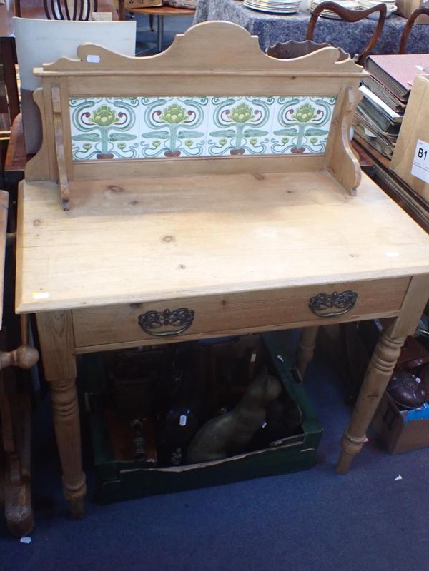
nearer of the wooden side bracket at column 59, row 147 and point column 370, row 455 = The wooden side bracket at column 59, row 147.
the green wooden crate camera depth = 232 centimeters.
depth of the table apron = 192 centimeters.
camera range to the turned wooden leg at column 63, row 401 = 195 centimeters.
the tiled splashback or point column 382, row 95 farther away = Point column 382, row 95.
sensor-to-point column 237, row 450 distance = 236 centimeters.
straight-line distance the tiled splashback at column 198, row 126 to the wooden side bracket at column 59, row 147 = 35 centimeters.
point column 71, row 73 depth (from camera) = 197 centimeters.
